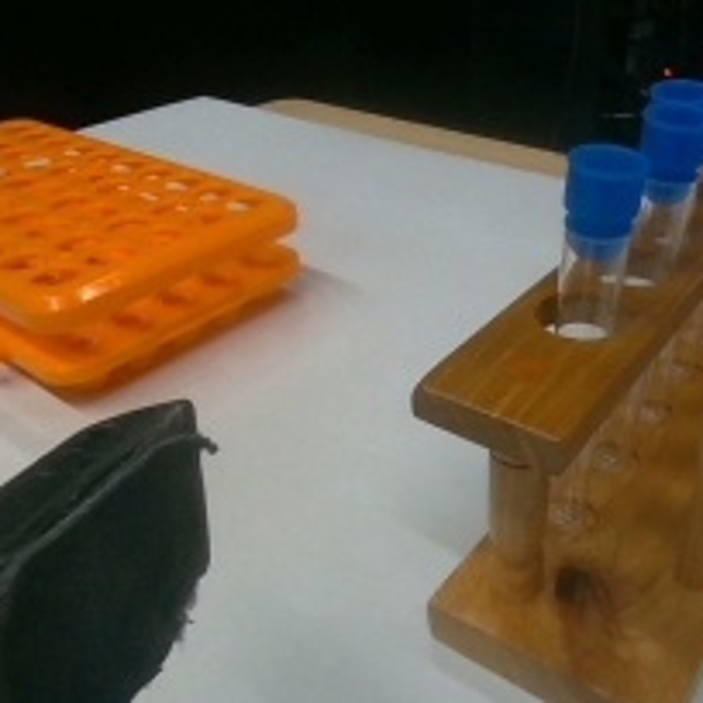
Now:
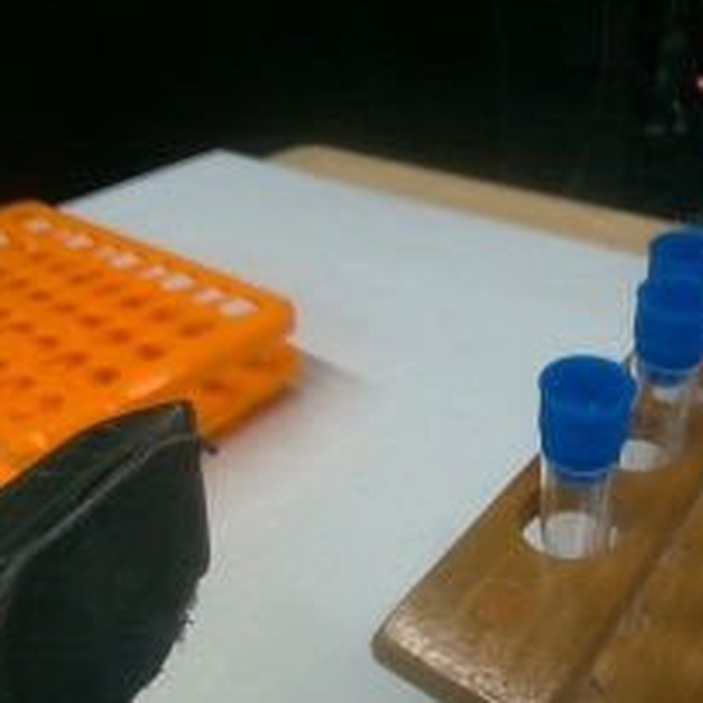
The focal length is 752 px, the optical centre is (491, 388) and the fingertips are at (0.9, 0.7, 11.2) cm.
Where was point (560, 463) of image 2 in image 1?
[581, 232]
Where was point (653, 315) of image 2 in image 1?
[659, 128]
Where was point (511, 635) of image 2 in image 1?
[537, 384]
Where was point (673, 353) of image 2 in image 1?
[673, 164]
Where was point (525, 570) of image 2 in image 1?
[544, 345]
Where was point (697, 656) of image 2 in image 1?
[682, 486]
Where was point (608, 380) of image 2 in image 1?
[627, 156]
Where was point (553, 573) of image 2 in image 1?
[568, 348]
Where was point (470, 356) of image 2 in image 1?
[461, 269]
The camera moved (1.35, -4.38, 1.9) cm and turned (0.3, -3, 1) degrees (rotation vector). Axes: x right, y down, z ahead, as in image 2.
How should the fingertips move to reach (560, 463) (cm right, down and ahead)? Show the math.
In image 1: (581, 232)
Lens distortion: small
Without the rotation = (581, 232) rotated by (-0.3, 3, -1) degrees = (618, 233)
Shift in y = 233 - 463 = -230 px
Pixels from centre = 233 - 388 = -155 px
Depth = (focal length · move down - pixels from centre · move ahead) / shift = (752 · (-4.38) - (-155) · 1.9) / (-230) = (-3293.76 - (-294.5)) / (-230) = -2999.26 / (-230) = 13.0 cm
Right of the camera = (x - centre x) · depth / focal length = (560 - 491) · 13.0 / 752 = 1.2 cm
Down from the camera = (y - centre y) · depth / focal length = (463 - 388) · 13.0 / 752 = 1.3 cm
From the fingertips = (right, down, depth) - fingertips = (1.2, 1.3, 13.0) - (0.9, 0.7, 11.2) = (0.3, 0.6, 1.8) cm
Between the fingers? maybe
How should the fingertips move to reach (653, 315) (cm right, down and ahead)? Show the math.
In image 1: (659, 128)
Lens distortion: small
Without the rotation = (659, 128) rotated by (-0.3, 3, -1) degrees = (696, 126)
Shift in y = 126 - 315 = -189 px
Pixels from centre = 126 - 388 = -262 px
Depth = (focal length · move down - pixels from centre · move ahead) / shift = (752 · (-4.38) - (-262) · 1.9) / (-189) = (-3293.76 - (-497.8)) / (-189) = -2795.96 / (-189) = 14.8 cm
Right of the camera = (x - centre x) · depth / focal length = (653 - 491) · 14.8 / 752 = 3.2 cm
Down from the camera = (y - centre y) · depth / focal length = (315 - 388) · 14.8 / 752 = -1.4 cm
From the fingertips = (right, down, depth) - fingertips = (3.2, -1.4, 14.8) - (0.9, 0.7, 11.2) = (2.3, -2.1, 3.6) cm
Between the fingers? no
